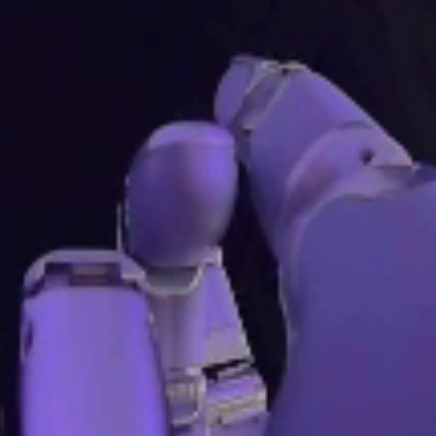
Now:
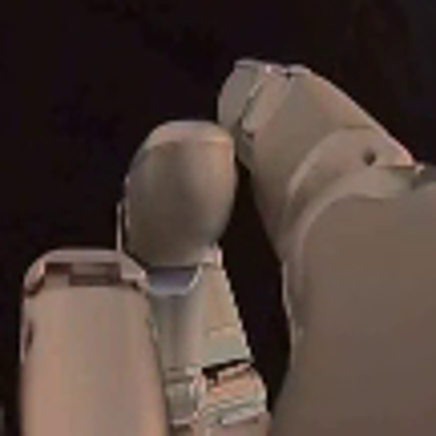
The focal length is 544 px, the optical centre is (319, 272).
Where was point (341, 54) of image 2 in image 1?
[320, 47]
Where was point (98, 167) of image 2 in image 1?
[69, 152]
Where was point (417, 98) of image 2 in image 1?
[392, 93]
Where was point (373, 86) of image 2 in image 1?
[347, 80]
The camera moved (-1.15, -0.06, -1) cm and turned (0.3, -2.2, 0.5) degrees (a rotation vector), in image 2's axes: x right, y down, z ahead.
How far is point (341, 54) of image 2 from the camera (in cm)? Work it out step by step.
In image 1: (320, 47)
Lens distortion: too large to triangulate
Depth by eye ≈ 81.5 cm
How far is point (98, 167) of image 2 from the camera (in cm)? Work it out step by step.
In image 1: (69, 152)
Lens distortion: too large to triangulate
Depth by eye ≈ 58.7 cm
